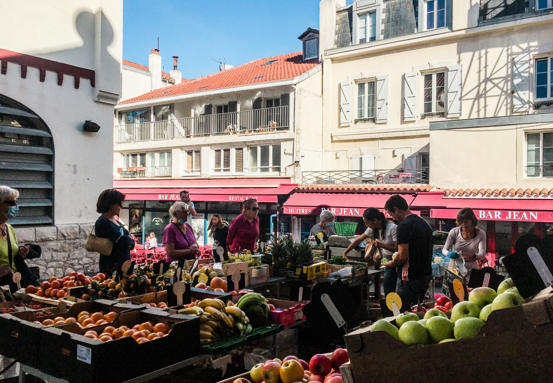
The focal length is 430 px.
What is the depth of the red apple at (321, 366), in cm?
238.9
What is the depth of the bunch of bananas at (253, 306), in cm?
333.8
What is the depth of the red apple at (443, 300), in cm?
335.0
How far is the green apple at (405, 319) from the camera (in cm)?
205.9
